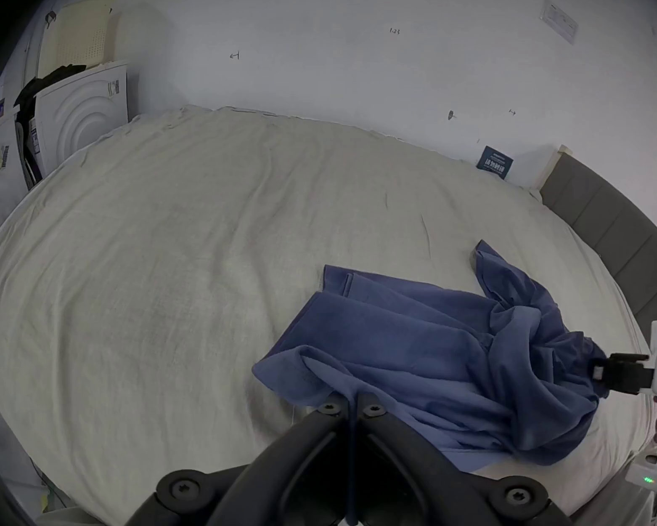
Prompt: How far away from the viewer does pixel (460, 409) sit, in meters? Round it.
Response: About 0.16 m from the camera.

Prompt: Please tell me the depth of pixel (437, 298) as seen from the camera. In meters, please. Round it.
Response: Its depth is about 0.26 m.

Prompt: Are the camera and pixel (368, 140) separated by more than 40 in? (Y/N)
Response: N

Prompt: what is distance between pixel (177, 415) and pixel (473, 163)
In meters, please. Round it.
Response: Somewhere around 1.29 m.

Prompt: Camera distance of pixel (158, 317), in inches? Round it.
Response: Close to 7 in.

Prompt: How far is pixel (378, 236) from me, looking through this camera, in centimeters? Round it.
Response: About 33 cm.

